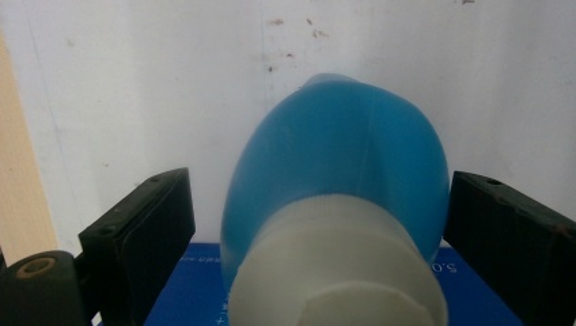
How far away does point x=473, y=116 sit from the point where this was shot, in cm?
It's 22.3 cm away.
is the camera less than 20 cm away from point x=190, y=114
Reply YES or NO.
NO
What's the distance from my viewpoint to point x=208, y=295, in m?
Depth: 0.220 m.
